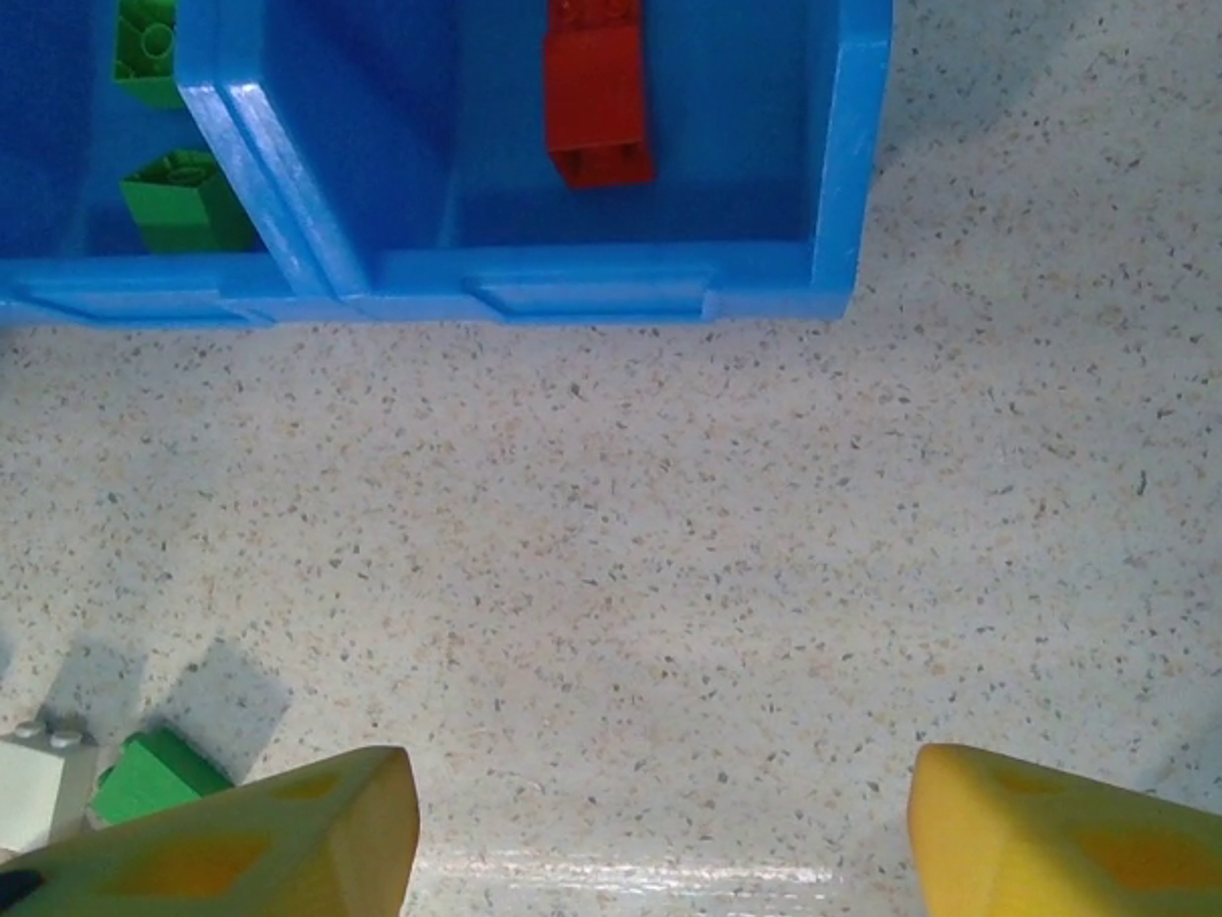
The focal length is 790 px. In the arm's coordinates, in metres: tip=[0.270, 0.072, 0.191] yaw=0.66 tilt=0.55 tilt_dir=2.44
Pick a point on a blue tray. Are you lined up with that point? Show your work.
Blue tray: at (374, 130)
Spot straight below the gripper: (727, 631)
Offset right in the image ≈ -0.095 m
Offset up in the image ≈ 0.150 m
Image right, in the arm's axes = (cos(yaw), sin(yaw)) = (cos(0.66), sin(0.66)) = (0.790, 0.613)
Image up, in the arm's axes = (-sin(yaw), cos(yaw)) = (-0.613, 0.790)
Move = offset right × image right + offset up × image up = -0.095 × (0.790, 0.613) + 0.150 × (-0.613, 0.790) = (-0.167, 0.060) m
Goal = tip + move = (0.270, 0.072) + (-0.167, 0.060) = (0.103, 0.132) m
Distance to move = √((-0.167)² + 0.060²) = 0.177 m
Lined up (within 0.02 m)? 0.177 ≥ 0.02, so no
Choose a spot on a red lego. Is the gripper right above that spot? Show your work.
Red lego: at (594, 79)
Spot straight below the gripper: (727, 631)
Offset right in the image ≈ -0.037 m
Offset up in the image ≈ 0.178 m
Image right, in the arm's axes = (cos(yaw), sin(yaw)) = (cos(0.66), sin(0.66)) = (0.790, 0.613)
Image up, in the arm's axes = (-sin(yaw), cos(yaw)) = (-0.613, 0.790)
Move = offset right × image right + offset up × image up = -0.037 × (0.790, 0.613) + 0.178 × (-0.613, 0.790) = (-0.138, 0.118) m
Goal = tip + move = (0.270, 0.072) + (-0.138, 0.118) = (0.132, 0.190) m
Distance to move = √((-0.138)² + 0.118²) = 0.182 m
Lined up (within 0.02 m)? 0.182 ≥ 0.02, so no
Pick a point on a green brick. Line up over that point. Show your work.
Green brick: at (158, 772)
Spot straight below the gripper: (727, 631)
Offset right in the image ≈ -0.205 m
Offset up in the image ≈ -0.050 m
Image right, in the arm's axes = (cos(yaw), sin(yaw)) = (cos(0.66), sin(0.66)) = (0.790, 0.613)
Image up, in the arm's axes = (-sin(yaw), cos(yaw)) = (-0.613, 0.790)
Move = offset right × image right + offset up × image up = -0.205 × (0.790, 0.613) + (-0.050) × (-0.613, 0.790) = (-0.131, -0.165) m
Goal = tip + move = (0.270, 0.072) + (-0.131, -0.165) = (0.139, -0.093) m
Distance to move = √((-0.131)² + (-0.165)²) = 0.211 m
Lined up to begin with (within 0.02 m)? 0.211 ≥ 0.02, so no
